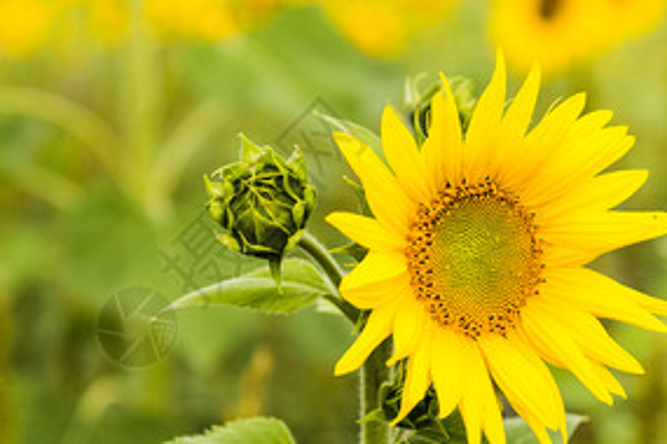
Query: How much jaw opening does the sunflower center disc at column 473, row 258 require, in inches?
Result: 2 inches
